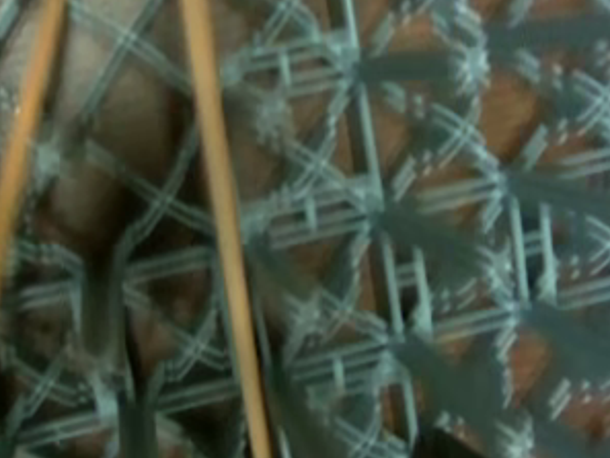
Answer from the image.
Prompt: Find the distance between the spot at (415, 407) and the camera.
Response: The depth is 0.275 m.

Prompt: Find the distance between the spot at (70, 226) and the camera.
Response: The depth is 0.224 m.

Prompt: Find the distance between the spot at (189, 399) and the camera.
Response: The depth is 0.249 m.

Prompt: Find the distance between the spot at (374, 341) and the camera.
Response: The depth is 0.264 m.

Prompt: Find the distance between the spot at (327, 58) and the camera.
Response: The depth is 0.238 m.

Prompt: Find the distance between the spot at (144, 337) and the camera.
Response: The depth is 0.239 m.

